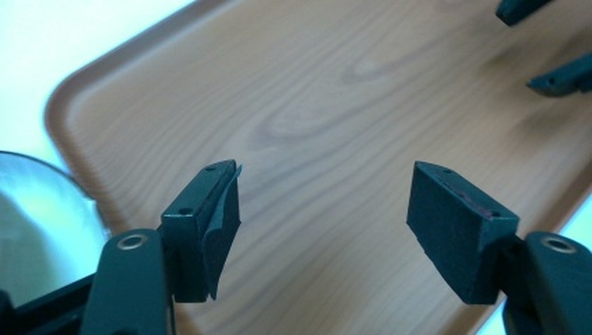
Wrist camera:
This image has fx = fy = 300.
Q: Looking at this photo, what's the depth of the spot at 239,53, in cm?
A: 21.5
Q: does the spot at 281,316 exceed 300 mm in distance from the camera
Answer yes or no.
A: no
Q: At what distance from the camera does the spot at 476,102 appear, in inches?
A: 7.8
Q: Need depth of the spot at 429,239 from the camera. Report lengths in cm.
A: 8.9
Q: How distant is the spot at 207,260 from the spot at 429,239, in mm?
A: 63
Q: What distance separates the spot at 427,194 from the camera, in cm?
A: 8.9
